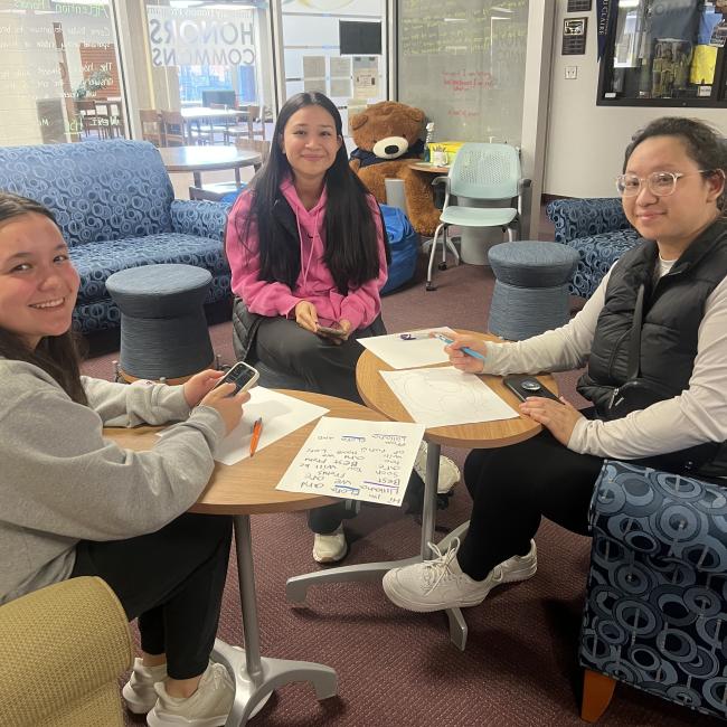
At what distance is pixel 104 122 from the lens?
4.71 m

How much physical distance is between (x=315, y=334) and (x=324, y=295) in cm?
21

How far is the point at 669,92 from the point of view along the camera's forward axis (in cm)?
530

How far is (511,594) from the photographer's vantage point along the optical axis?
1861mm

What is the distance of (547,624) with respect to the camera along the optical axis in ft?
5.75

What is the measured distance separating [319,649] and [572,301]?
303 centimetres

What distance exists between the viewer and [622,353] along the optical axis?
1.55 metres

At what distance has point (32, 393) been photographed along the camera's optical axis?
983 millimetres

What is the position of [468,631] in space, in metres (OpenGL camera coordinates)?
(0.26, -0.67, -1.72)

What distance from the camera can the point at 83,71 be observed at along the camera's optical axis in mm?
4508

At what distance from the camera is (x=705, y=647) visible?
1.26 metres

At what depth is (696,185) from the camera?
141cm

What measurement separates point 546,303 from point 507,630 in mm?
2040

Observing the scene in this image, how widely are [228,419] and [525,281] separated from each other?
8.01 ft

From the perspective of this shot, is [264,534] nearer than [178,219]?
Yes

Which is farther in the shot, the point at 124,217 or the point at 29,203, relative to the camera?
the point at 124,217

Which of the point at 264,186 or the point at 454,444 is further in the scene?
the point at 264,186

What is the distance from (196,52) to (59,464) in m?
4.78

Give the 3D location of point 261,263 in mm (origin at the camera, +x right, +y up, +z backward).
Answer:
(-321, 314, -2174)

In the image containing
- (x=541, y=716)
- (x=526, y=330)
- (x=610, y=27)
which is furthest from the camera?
(x=610, y=27)

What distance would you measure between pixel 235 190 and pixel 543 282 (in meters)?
2.74

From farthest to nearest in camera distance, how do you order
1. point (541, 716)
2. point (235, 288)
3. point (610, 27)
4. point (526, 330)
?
point (610, 27) → point (526, 330) → point (235, 288) → point (541, 716)

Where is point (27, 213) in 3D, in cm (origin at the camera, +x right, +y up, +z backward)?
(-54, 24, -111)
